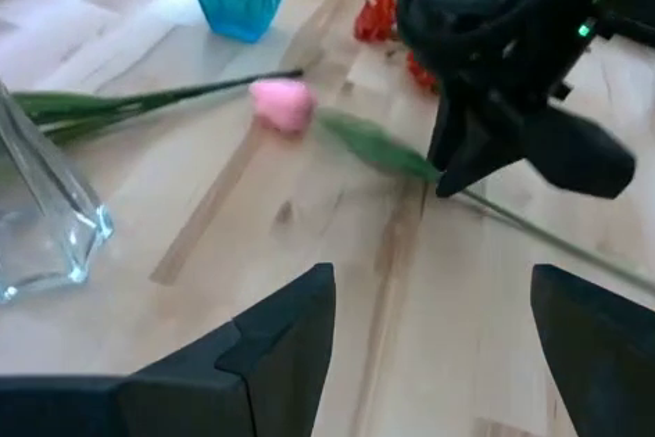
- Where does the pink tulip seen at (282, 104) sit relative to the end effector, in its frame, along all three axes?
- Estimate: 8.6cm left, 1.5cm up and 20.8cm forward.
